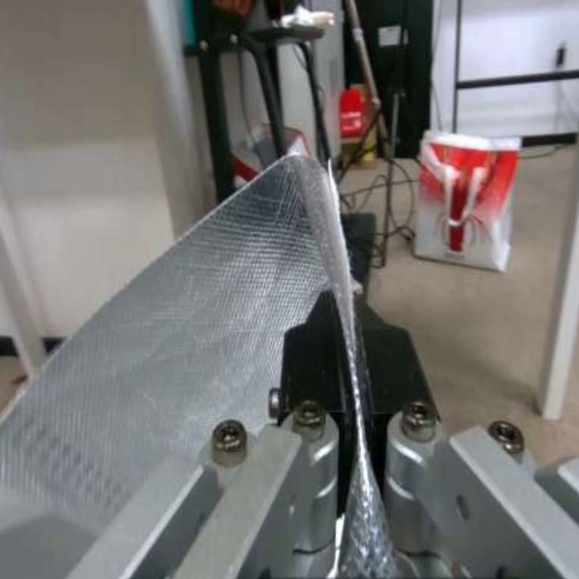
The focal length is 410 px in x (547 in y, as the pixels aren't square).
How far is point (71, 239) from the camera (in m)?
1.028
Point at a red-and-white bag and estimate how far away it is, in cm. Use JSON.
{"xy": [464, 211], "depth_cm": 129.2}
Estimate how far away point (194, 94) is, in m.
1.036
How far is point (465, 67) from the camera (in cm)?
259.6
